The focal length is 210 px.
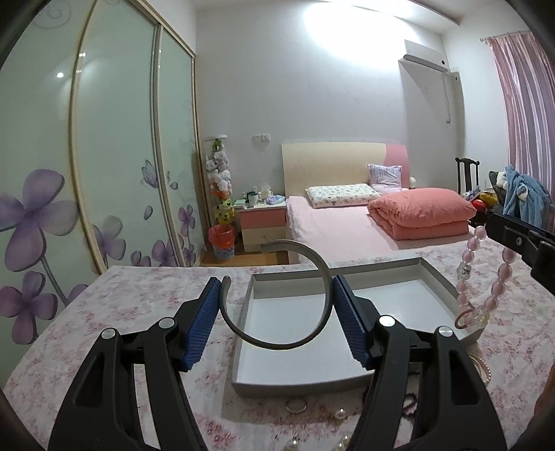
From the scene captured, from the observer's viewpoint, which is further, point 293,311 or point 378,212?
point 378,212

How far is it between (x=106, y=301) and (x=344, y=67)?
8.706 ft

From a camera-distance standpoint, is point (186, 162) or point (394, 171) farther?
point (394, 171)

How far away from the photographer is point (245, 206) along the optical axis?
199.3 cm

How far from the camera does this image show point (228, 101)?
1.936m

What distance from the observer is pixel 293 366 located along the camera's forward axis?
20.6 cm

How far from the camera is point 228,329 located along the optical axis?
10.76 inches

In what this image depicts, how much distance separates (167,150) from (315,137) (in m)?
1.436

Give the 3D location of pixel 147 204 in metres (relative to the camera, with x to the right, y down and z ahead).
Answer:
(-0.831, -0.136, 1.199)

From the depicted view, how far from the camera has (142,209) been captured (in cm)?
112.9

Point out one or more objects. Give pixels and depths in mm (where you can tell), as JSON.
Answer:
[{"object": "wardrobe doors", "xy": [114, 166], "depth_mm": 854}, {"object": "worktop", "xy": [145, 301], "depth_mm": 324}, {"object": "bead bracelet", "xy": [468, 273]}, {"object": "open metal bangle", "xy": [322, 277]}, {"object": "grey tray", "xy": [250, 291], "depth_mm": 316}]

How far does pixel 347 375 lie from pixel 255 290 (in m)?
0.202

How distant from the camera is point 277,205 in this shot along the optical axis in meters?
1.951

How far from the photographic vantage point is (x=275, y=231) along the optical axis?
2.020 m

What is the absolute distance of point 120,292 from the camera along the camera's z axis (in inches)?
13.61

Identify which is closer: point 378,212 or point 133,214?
point 133,214

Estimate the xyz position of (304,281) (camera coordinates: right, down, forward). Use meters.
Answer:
(0.046, 0.093, 0.345)

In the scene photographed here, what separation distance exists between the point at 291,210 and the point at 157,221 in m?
1.084
